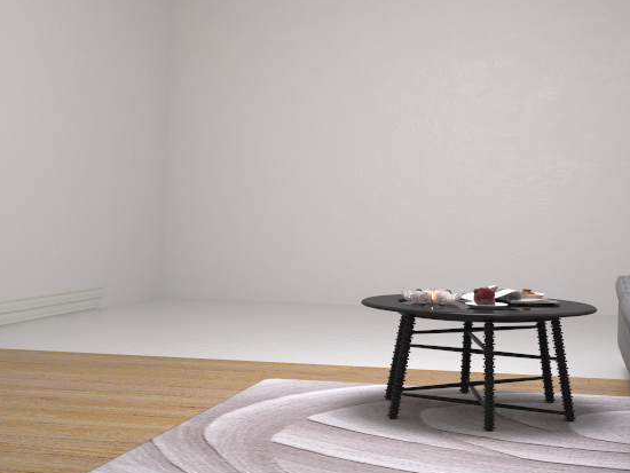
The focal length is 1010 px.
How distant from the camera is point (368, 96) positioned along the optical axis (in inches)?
354

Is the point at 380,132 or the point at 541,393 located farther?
the point at 380,132

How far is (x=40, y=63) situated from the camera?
722cm

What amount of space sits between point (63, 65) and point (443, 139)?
325cm

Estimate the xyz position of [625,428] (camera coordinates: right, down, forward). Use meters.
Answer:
(1.16, 0.72, 3.73)

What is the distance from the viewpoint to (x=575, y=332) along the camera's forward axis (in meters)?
7.13

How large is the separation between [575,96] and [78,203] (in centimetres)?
419

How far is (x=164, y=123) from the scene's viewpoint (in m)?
9.37

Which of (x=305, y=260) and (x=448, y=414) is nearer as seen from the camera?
(x=448, y=414)

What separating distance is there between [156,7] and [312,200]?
7.20ft

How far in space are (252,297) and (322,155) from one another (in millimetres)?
1427

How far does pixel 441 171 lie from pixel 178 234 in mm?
2483

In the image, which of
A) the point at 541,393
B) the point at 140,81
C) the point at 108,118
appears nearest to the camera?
the point at 541,393

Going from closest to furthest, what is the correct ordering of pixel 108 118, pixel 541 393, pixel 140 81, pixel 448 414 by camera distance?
1. pixel 448 414
2. pixel 541 393
3. pixel 108 118
4. pixel 140 81

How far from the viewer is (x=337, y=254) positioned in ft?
29.8

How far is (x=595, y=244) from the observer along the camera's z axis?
8.54m

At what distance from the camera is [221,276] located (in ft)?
30.7

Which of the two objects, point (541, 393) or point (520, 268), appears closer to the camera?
point (541, 393)

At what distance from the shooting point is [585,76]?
8540mm

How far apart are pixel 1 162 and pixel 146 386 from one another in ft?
9.16

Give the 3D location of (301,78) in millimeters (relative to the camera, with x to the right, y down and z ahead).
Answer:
(-117, -1425, 9147)

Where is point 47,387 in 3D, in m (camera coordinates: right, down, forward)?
(-1.14, 0.65, 4.55)

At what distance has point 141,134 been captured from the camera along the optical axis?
8897mm
